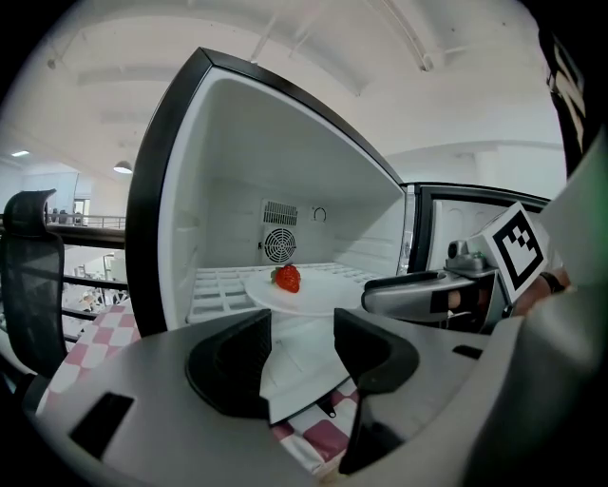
<question>What is the distance between the camera and the surface at [192, 317]? (in mm) Number only.</question>
<answer>96</answer>
<question>How far away from the viewer does the white grid shelf at [221, 291] sit? (in mm) Number only.</question>
<answer>156</answer>
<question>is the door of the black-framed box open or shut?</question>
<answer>wide open</answer>
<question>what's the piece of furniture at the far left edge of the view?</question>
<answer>a black mesh office chair</answer>
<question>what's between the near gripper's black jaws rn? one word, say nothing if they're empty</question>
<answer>nothing</answer>
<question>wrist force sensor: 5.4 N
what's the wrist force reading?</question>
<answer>The wrist force sensor reads 5.4 N.</answer>
